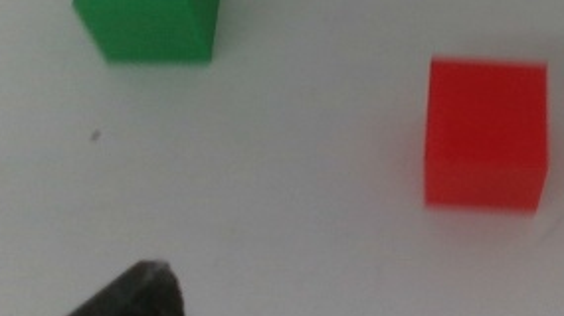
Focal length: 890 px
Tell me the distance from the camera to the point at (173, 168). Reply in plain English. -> Depth: 41.3 cm.
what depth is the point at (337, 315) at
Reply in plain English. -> The camera is 37.8 cm from the point at (337, 315).
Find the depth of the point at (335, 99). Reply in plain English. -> Roughly 41.8 cm.
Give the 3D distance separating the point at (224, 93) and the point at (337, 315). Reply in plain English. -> Approximately 11.8 cm.
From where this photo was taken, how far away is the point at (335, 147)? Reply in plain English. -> The camera is 40.8 cm from the point at (335, 147).
